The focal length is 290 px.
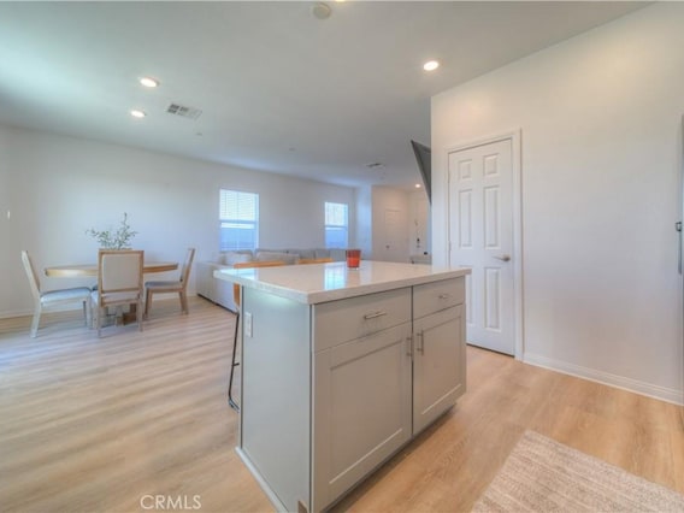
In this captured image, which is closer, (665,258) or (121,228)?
(665,258)

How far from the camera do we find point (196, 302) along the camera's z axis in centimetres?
503

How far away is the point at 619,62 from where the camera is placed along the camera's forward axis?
6.90ft

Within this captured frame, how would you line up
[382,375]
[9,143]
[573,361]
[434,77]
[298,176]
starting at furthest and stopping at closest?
[298,176]
[9,143]
[434,77]
[573,361]
[382,375]

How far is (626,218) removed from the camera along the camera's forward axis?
6.83ft

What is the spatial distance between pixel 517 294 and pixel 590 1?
212 cm

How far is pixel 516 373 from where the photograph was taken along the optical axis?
2324 millimetres

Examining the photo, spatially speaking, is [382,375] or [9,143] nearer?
[382,375]

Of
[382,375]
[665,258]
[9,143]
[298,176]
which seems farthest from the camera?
[298,176]

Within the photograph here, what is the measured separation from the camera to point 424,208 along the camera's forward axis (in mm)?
8914

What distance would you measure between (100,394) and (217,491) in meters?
1.37

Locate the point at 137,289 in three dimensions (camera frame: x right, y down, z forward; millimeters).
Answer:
(-2474, 400, 3471)

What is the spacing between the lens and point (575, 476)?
132cm

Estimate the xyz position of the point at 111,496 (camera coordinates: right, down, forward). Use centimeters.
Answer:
(-95, 99, 118)

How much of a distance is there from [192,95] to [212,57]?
80 centimetres

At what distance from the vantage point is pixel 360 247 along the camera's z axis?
334 inches

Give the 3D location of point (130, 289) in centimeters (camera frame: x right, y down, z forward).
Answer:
(-253, 40, 343)

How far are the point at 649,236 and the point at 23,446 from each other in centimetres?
392

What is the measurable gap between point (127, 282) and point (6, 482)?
2513 millimetres

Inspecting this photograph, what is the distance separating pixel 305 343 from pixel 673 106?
2.76m

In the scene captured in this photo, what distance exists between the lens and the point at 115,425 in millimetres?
1641

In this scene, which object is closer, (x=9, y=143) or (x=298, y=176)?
(x=9, y=143)

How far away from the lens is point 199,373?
7.56 feet
